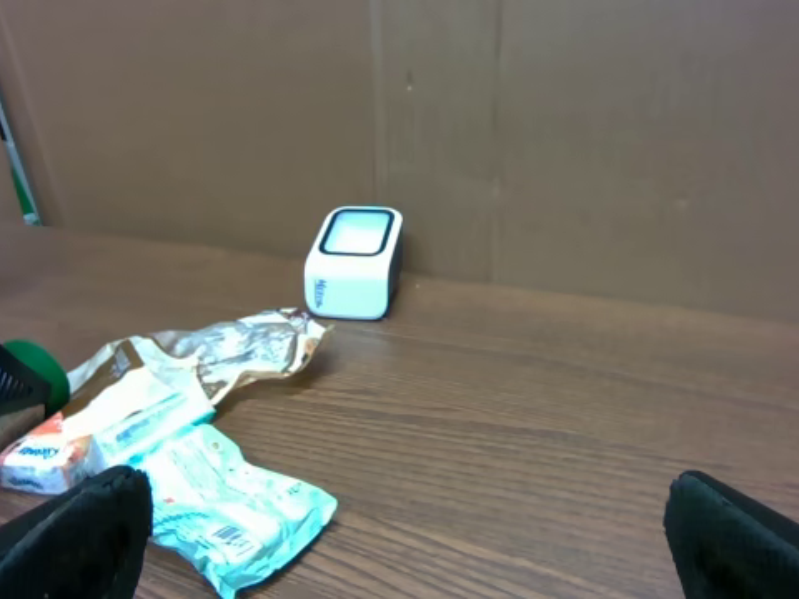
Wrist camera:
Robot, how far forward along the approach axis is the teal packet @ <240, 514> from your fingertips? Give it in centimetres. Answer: roughly 14.7 cm
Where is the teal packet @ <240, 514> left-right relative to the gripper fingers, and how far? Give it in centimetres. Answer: left 9.5 cm
